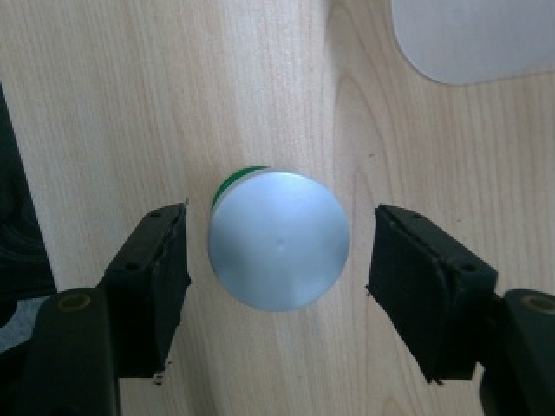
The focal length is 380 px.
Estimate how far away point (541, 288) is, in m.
0.174
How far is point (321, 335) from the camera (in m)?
0.170
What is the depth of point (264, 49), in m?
0.150
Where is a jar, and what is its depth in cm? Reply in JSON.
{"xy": [280, 252], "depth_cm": 8.8}
